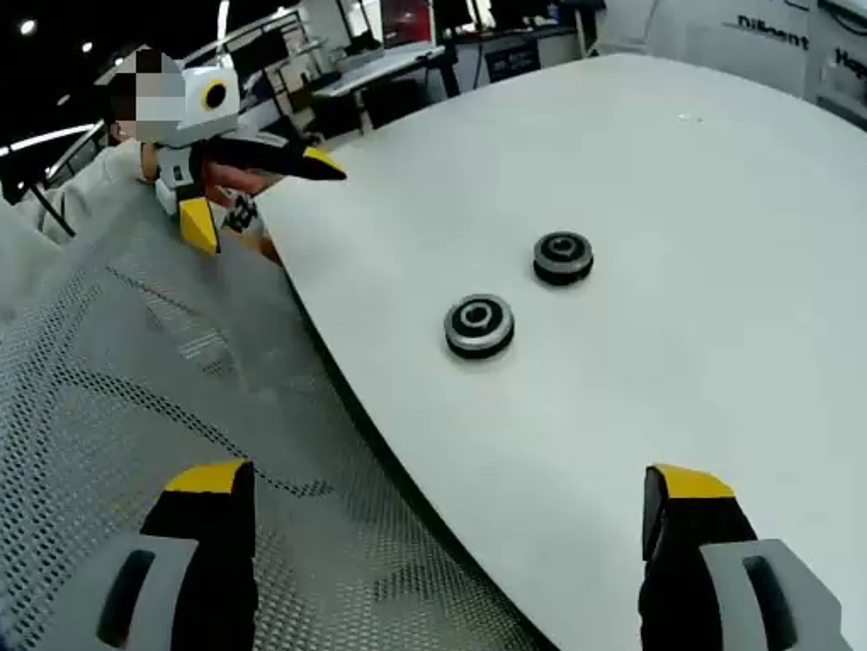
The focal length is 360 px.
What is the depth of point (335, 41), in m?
3.83
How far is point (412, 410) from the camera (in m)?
0.20
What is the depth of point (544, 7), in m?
1.95
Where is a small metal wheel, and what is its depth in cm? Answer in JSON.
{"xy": [481, 322], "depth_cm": 21.1}
